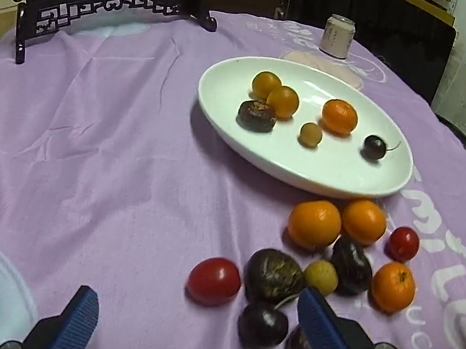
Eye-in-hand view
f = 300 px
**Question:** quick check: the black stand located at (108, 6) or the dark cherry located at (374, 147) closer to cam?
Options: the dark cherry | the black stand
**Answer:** the dark cherry

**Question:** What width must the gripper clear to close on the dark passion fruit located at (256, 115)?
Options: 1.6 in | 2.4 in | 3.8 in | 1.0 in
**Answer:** 1.6 in

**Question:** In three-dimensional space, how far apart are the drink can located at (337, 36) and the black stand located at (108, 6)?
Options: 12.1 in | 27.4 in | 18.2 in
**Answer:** 18.2 in

